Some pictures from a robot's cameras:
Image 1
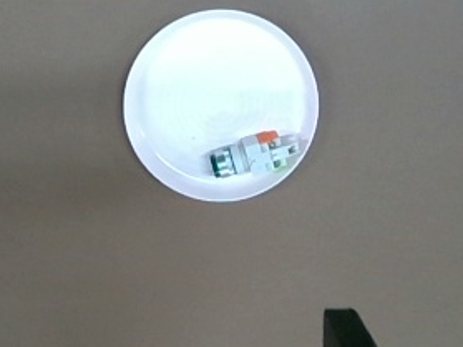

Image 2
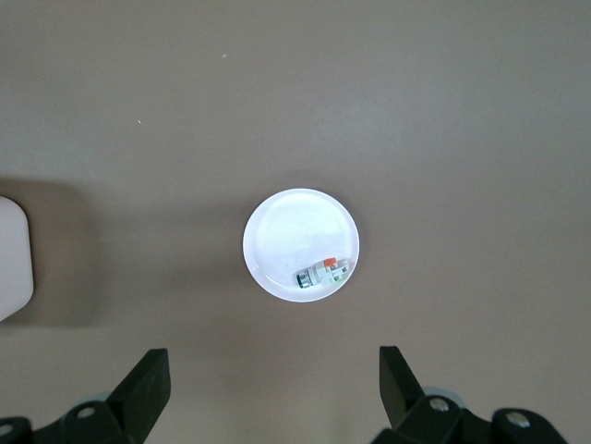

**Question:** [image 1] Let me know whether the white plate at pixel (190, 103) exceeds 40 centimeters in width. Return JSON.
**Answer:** {"result": false}

